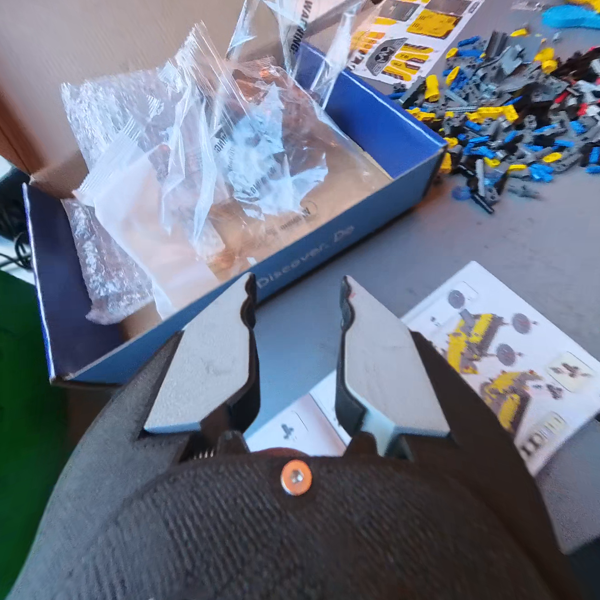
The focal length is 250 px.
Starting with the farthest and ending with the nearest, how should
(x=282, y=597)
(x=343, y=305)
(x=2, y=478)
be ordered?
(x=2, y=478)
(x=343, y=305)
(x=282, y=597)

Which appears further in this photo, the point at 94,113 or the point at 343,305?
the point at 94,113

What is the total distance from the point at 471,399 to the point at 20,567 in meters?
0.257

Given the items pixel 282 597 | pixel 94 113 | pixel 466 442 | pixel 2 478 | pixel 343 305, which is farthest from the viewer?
pixel 94 113

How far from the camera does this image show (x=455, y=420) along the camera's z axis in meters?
0.064

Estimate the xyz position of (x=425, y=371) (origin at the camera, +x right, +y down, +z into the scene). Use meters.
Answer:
(0.038, 0.022, 0.077)

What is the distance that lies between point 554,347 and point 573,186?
0.516ft

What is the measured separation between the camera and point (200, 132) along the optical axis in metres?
0.182

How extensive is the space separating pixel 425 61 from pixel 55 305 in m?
0.471

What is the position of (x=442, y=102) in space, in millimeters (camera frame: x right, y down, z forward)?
(157, -219, 283)

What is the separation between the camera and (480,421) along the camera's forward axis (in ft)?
0.210

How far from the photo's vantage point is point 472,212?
0.783 ft

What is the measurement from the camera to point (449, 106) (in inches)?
10.96

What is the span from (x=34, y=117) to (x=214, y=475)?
39.7 centimetres

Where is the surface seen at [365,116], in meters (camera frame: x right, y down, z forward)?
(0.063, -0.176, 0.244)

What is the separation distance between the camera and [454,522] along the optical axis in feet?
0.145

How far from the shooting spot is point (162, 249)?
0.185 m

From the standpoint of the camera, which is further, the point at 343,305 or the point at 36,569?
the point at 343,305

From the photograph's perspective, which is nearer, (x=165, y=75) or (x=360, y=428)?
(x=360, y=428)

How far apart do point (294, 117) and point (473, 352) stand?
25.7 centimetres

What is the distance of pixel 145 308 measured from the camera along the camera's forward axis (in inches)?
9.68

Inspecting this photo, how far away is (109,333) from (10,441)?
0.088 meters

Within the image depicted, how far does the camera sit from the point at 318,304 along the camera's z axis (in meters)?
0.228
